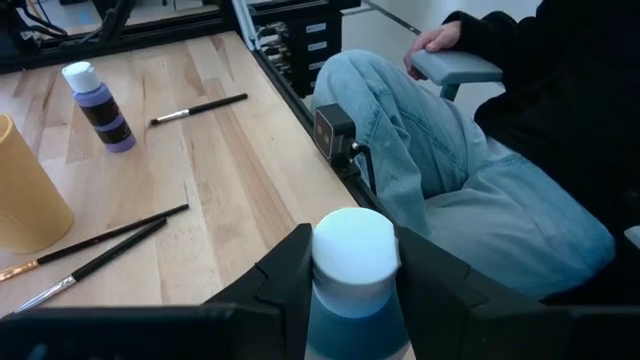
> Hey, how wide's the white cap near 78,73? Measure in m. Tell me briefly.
Looks like 0.027 m.
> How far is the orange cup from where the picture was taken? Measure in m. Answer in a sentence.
I'd say 0.268 m.
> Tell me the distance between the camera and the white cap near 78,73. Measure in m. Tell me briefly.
Maybe 0.319 m.
